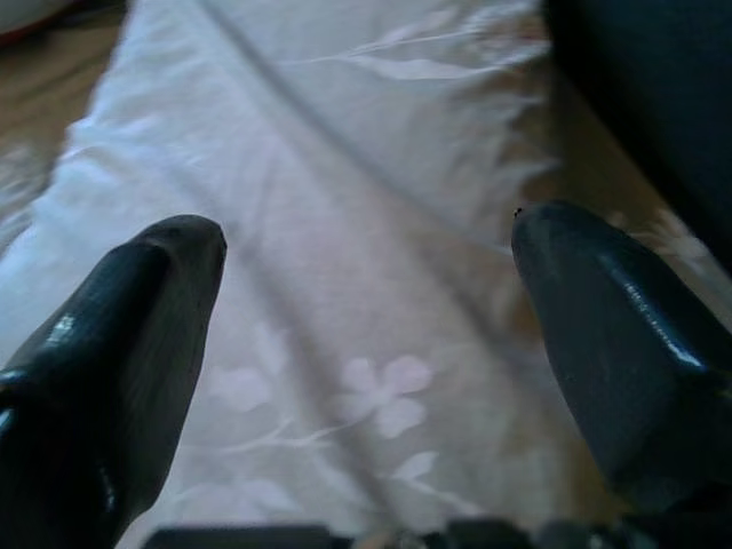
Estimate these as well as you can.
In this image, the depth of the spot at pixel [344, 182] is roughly 229 millimeters.
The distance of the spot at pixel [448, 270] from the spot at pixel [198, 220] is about 127 millimeters.
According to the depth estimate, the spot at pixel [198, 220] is 96 millimeters from the camera.
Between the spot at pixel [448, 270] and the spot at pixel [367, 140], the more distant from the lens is the spot at pixel [367, 140].
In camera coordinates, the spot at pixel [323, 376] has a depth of 190 millimeters.
